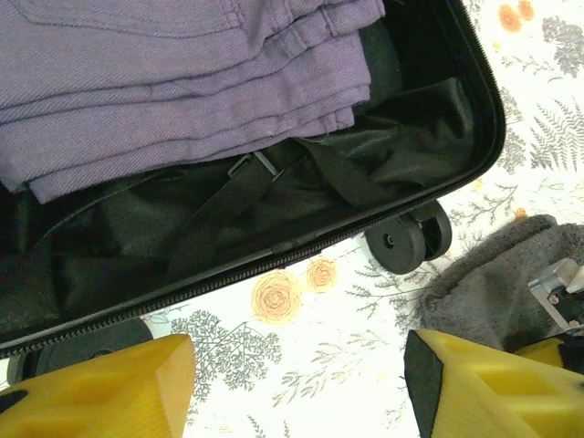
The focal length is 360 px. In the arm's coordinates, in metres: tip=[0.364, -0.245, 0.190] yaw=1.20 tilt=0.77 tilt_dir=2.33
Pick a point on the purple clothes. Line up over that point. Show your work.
Purple clothes: pixel (183, 82)
Going straight down, the gripper lands at: (208, 320)
Offset right in the picture ≈ -0.030 m
Offset up in the picture ≈ 0.136 m
Picture right, in the arm's axes = (cos(yaw), sin(yaw)) = (cos(1.20), sin(1.20)) = (0.362, 0.932)
Picture up, in the arm's axes = (-sin(yaw), cos(yaw)) = (-0.932, 0.362)
Move = offset right × picture right + offset up × picture up = -0.030 × (0.362, 0.932) + 0.136 × (-0.932, 0.362) = (-0.138, 0.021) m
Target = tip + move = (0.364, -0.245) + (-0.138, 0.021) = (0.226, -0.224) m
Distance to move = √((-0.138)² + 0.021²) = 0.140 m
Lined up before moving (within 0.02 m)? 0.140 ≥ 0.02, so no
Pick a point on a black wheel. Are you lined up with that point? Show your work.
Black wheel: pixel (401, 241)
Going straight down, the gripper lands at: (208, 320)
Offset right in the picture ≈ 0.133 m
Offset up in the picture ≈ 0.055 m
Picture right, in the arm's axes = (cos(yaw), sin(yaw)) = (cos(1.20), sin(1.20)) = (0.362, 0.932)
Picture up, in the arm's axes = (-sin(yaw), cos(yaw)) = (-0.932, 0.362)
Move = offset right × picture right + offset up × picture up = 0.133 × (0.362, 0.932) + 0.055 × (-0.932, 0.362) = (-0.003, 0.144) m
Target = tip + move = (0.364, -0.245) + (-0.003, 0.144) = (0.361, -0.101) m
Distance to move = √((-0.003)² + 0.144²) = 0.144 m
Lined up (within 0.02 m)? 0.144 ≥ 0.02, so no
